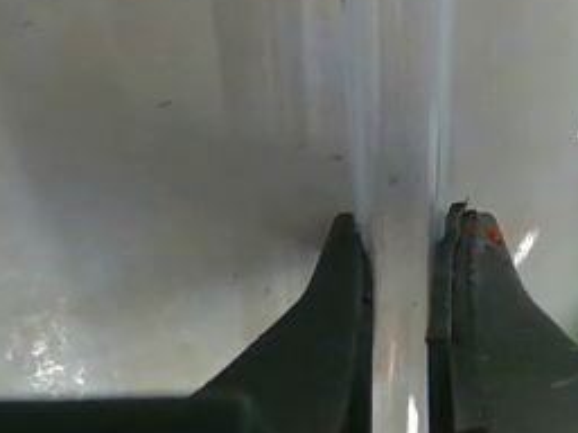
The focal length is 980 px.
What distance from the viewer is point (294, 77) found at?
0.437ft

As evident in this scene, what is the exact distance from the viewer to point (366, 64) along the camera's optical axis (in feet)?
0.450

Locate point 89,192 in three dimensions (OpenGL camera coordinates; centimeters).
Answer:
(-2.5, 0.3, -13.1)

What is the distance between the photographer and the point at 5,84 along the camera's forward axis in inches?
4.63

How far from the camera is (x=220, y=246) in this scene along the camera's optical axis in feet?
0.476

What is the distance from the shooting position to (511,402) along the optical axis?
7.8cm

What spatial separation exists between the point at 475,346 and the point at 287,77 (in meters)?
0.054

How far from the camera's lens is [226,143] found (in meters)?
0.135

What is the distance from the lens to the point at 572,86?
157mm

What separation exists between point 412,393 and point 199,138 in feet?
0.181

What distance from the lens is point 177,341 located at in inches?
5.99

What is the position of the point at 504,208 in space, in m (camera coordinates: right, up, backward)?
(0.037, 0.001, -0.166)

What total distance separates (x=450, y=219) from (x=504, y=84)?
0.94 inches

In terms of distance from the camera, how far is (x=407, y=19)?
0.444 ft

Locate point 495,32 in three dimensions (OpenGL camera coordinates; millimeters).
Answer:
(31, 28, -143)
